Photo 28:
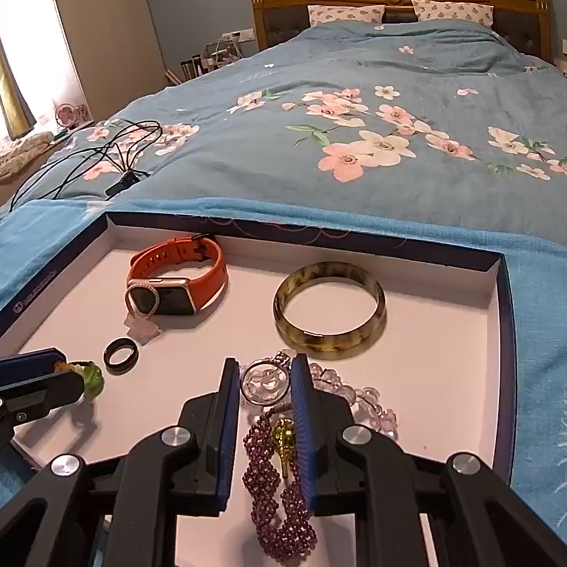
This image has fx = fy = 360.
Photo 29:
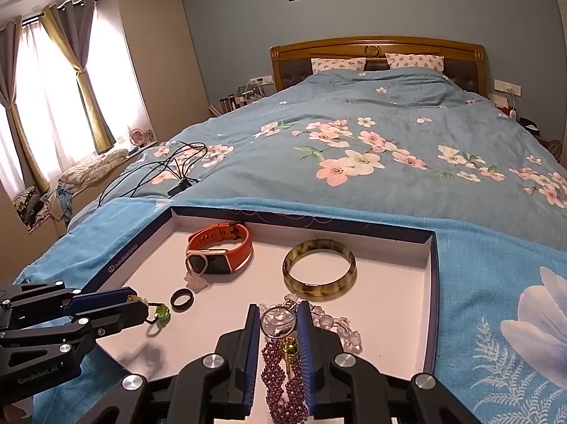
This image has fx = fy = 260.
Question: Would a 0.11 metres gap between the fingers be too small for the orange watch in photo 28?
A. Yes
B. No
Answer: B

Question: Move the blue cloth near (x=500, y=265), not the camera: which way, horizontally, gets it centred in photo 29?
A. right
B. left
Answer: B

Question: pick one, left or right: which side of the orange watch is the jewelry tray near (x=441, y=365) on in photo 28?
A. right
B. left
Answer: A

